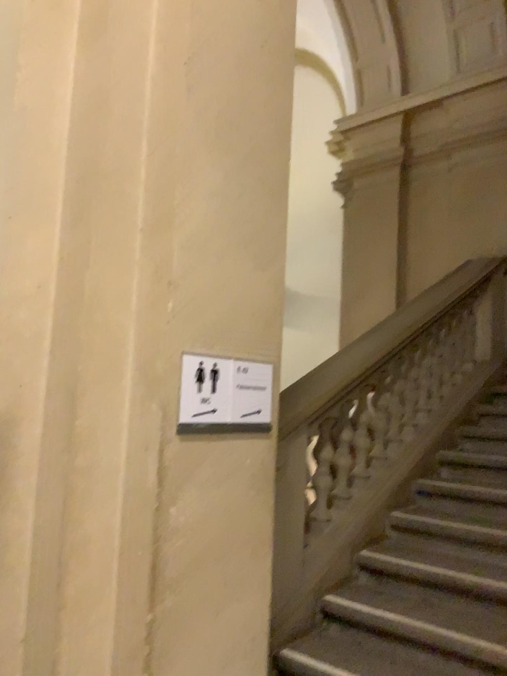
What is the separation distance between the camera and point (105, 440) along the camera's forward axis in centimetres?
172

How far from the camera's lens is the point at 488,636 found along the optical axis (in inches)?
94.9

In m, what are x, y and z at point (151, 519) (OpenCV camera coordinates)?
(-0.29, 0.51, 1.66)

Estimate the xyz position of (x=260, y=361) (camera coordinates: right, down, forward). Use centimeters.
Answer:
(2, 8, 201)

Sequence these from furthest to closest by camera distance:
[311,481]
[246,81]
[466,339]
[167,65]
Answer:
[466,339] > [311,481] > [246,81] > [167,65]

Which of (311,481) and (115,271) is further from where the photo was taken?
(311,481)

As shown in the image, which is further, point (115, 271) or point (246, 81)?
point (246, 81)

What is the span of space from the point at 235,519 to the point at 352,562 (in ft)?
4.57

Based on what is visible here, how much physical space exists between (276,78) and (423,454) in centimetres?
253

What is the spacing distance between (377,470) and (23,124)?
8.83 feet

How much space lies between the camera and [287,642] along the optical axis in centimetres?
260

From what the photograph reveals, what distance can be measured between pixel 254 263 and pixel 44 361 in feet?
2.47

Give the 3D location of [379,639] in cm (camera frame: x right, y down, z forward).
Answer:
(57, 136, 264)

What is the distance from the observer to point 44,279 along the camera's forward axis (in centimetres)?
178

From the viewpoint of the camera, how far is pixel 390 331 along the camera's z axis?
3.81 meters

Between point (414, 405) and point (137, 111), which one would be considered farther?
point (414, 405)

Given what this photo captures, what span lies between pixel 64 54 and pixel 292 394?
184cm

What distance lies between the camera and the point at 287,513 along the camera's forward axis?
269 centimetres

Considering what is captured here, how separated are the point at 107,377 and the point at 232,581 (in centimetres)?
77

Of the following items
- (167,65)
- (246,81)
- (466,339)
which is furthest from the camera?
(466,339)

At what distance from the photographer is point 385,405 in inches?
146

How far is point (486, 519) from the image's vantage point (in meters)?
3.08

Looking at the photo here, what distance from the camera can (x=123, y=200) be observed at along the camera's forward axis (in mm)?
1798
